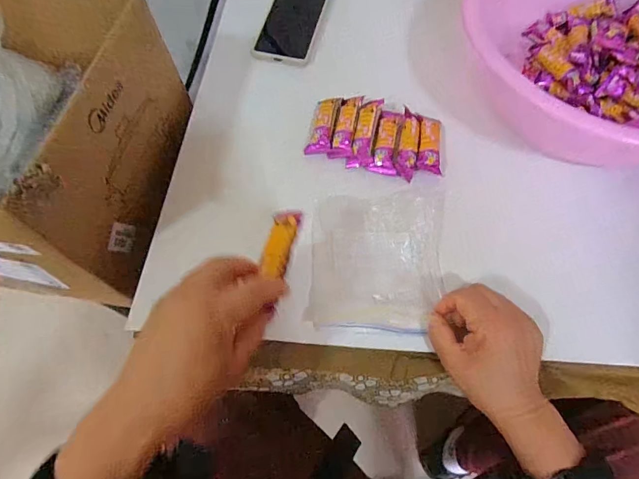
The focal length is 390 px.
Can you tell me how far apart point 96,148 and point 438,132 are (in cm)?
35.2

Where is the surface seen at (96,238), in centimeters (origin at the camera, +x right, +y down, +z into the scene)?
(-21.2, -0.1, 39.3)

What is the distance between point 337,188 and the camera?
43.6cm

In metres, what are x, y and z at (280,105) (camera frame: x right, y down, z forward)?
(-0.046, -0.164, 0.489)

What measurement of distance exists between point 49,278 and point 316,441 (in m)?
0.339

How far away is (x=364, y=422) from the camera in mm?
796

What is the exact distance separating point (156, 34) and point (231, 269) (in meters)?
0.294

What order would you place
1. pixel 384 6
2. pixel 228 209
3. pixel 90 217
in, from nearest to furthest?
pixel 90 217
pixel 228 209
pixel 384 6

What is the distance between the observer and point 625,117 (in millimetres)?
435

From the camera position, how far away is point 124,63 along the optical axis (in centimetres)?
39.2

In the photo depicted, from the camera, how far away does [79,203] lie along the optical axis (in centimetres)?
35.7

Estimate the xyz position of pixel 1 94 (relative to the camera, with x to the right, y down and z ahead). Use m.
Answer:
(-0.297, -0.136, 0.394)

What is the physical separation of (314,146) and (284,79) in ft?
0.385

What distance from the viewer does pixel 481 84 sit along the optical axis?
47.0cm

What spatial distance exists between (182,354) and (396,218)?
25.3 centimetres

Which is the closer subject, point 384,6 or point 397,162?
point 397,162

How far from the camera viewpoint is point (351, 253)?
40.6 centimetres

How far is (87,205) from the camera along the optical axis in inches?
14.53

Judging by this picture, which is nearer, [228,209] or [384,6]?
[228,209]

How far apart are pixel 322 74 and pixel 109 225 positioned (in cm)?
30.7

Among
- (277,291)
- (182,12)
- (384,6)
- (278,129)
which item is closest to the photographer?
(277,291)

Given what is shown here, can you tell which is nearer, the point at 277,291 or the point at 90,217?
the point at 277,291

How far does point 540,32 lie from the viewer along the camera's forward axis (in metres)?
0.535
